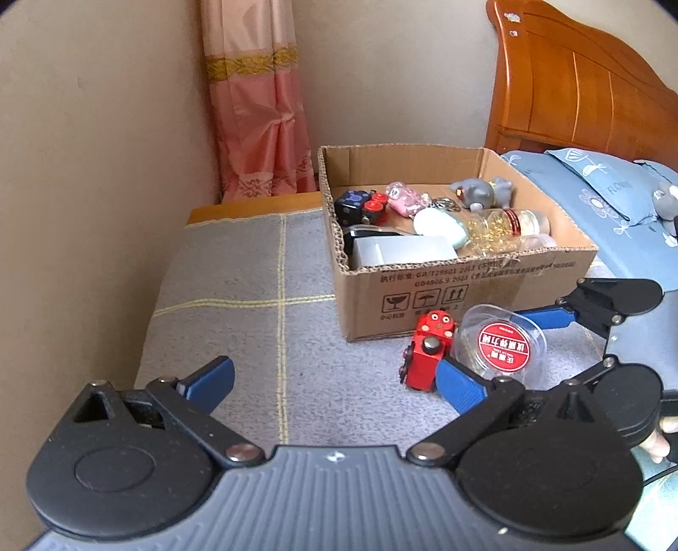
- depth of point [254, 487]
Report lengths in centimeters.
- About 4.6 centimeters.
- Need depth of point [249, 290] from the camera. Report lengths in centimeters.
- Maybe 29.6 centimeters.
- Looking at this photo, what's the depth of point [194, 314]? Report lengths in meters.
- It's about 0.271 meters away.
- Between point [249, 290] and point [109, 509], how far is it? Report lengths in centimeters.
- About 26.8 centimeters, straight-line.
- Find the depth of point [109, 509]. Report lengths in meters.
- Depth: 0.033 meters.
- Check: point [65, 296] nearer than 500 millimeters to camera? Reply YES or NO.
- YES
